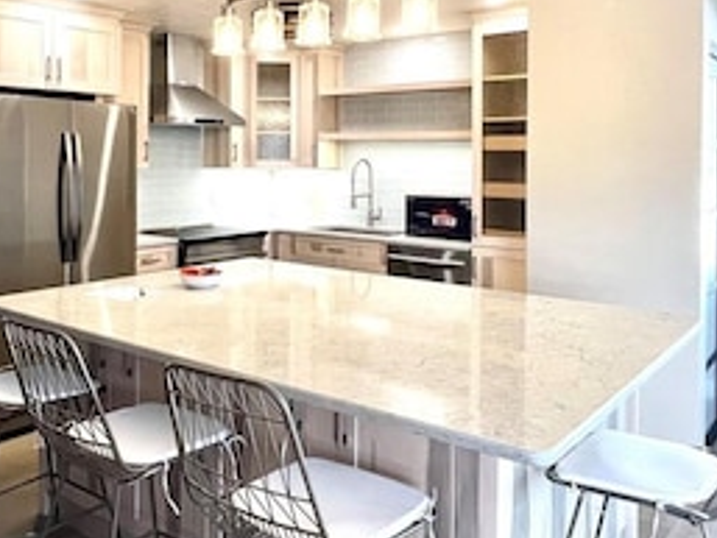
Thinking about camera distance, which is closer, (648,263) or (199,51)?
(648,263)

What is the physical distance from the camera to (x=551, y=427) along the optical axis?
1.50 metres

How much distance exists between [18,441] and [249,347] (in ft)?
7.58

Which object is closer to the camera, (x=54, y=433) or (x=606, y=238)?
(x=54, y=433)

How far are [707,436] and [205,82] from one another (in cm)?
382

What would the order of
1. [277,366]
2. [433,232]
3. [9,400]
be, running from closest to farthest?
1. [277,366]
2. [9,400]
3. [433,232]

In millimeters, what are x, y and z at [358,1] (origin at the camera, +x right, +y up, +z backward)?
(-4, 874, -2290)

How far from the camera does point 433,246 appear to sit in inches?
187

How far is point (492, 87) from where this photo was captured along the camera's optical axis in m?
4.52

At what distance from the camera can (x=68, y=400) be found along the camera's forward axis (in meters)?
2.24

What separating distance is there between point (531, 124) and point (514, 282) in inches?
49.2

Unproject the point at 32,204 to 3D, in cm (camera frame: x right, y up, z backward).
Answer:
(-171, 35, -373)

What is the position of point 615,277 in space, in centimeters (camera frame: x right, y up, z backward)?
(112, -1, -338)

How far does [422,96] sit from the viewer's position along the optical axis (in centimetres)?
534

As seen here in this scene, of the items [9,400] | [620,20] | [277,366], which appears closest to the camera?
[277,366]

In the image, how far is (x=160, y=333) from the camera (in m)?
2.16

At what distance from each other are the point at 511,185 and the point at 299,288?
6.57 ft

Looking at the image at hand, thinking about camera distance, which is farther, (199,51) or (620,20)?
(199,51)

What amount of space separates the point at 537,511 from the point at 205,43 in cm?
418

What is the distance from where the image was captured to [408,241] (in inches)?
192

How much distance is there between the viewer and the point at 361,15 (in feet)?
7.57

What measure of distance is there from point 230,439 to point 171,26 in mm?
3786

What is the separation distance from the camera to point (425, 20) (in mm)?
2334
